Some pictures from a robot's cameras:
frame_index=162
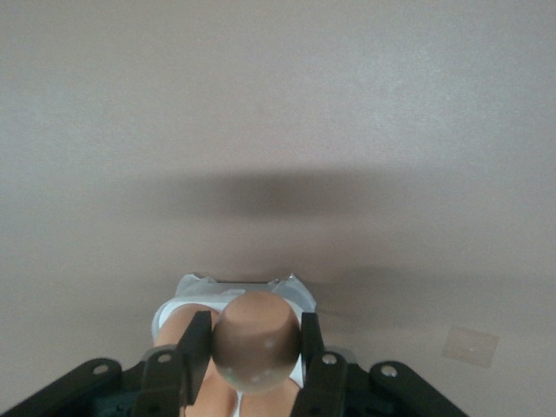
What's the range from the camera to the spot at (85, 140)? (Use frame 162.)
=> Roughly 23.4 cm.
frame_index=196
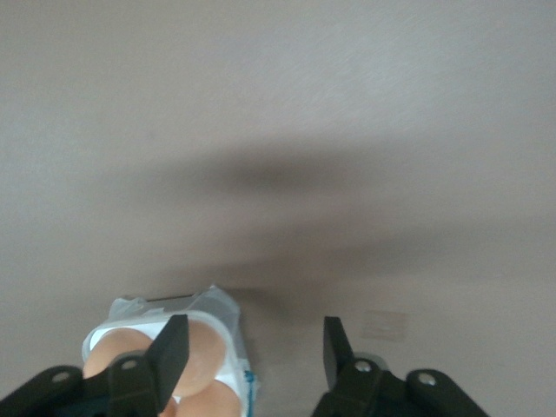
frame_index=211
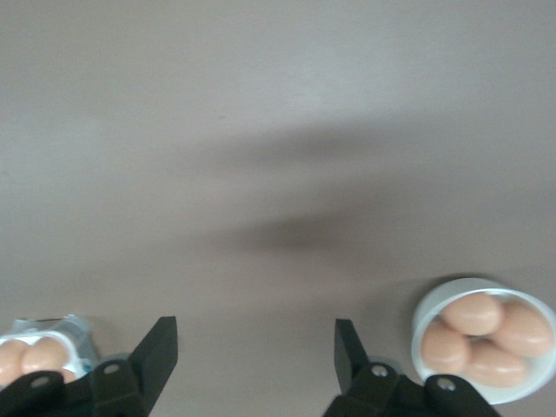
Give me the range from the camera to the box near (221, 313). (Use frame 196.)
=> Roughly 21.8 cm.
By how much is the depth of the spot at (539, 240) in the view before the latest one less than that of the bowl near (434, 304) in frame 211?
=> 9.6 cm.
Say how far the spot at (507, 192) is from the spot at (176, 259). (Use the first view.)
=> Roughly 21.5 cm.
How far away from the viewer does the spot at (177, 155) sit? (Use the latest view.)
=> Roughly 32.7 cm.
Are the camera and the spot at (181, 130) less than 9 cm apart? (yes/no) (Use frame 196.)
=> No.
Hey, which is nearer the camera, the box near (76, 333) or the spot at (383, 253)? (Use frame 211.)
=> The spot at (383, 253).
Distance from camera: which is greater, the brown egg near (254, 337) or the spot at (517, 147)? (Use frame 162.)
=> The spot at (517, 147).
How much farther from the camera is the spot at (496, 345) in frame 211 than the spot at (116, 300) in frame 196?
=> 5.6 cm.
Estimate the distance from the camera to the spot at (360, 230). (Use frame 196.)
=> Roughly 21.4 cm.
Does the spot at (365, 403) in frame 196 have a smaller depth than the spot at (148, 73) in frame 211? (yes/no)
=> Yes.
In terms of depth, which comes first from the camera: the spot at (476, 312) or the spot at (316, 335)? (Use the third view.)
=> The spot at (476, 312).
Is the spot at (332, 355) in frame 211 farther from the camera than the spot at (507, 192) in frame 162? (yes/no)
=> Yes.
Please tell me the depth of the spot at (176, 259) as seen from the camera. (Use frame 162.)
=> Roughly 23.8 cm.
